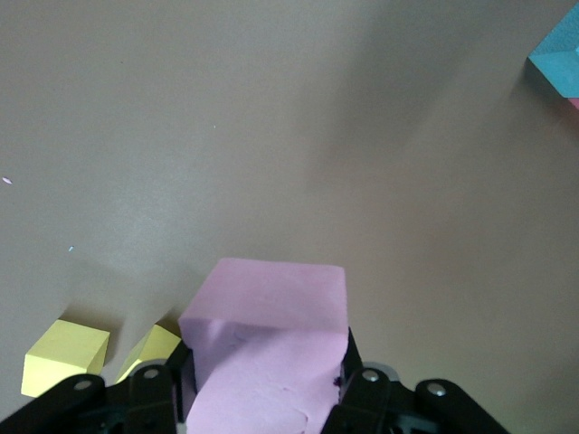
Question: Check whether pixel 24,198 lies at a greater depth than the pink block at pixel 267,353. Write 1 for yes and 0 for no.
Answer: 1

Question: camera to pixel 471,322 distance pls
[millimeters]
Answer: 452 mm

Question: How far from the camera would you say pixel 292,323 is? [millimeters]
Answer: 124 mm

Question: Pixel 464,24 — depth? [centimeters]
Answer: 32.4 cm

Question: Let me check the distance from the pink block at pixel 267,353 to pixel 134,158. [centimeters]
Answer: 29.8 cm

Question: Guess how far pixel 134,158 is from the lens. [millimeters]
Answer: 356 mm

